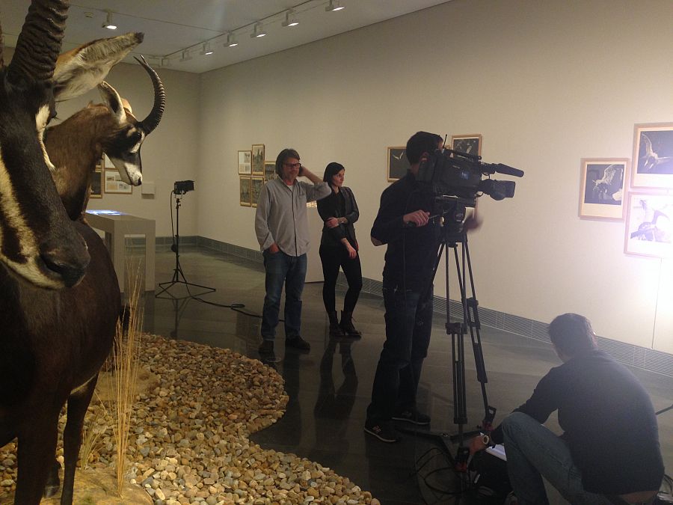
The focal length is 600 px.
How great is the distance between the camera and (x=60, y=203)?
122 centimetres

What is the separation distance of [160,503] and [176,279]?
6829 millimetres

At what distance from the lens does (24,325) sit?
1.50 m

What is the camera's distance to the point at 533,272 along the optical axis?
23.0 feet

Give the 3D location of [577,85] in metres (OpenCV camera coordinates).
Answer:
(2.58, -1.78, 6.43)

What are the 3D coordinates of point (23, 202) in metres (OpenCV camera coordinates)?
(-0.60, -0.10, 1.15)

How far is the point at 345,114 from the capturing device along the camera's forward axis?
10023 mm

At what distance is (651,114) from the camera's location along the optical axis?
19.0ft

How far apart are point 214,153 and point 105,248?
12520 mm

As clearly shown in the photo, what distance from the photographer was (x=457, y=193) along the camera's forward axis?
3.54 m

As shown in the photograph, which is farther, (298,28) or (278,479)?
(298,28)

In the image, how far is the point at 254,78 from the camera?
42.0 feet

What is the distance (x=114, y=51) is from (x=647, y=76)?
5.61 metres

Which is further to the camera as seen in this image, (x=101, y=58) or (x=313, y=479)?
(x=313, y=479)

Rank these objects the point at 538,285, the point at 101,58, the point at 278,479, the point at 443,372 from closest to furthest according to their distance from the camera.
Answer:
the point at 101,58, the point at 278,479, the point at 443,372, the point at 538,285

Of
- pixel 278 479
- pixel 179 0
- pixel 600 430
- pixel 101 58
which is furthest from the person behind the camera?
pixel 179 0

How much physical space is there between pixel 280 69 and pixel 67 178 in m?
9.55

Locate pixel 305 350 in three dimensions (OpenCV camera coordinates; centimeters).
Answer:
(-32, 100, 612)

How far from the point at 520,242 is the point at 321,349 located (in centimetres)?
276

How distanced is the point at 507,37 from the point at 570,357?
215 inches

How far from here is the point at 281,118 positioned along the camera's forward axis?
1195 centimetres

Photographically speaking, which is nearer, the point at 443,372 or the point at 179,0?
the point at 443,372

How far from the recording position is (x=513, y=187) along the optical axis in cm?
358
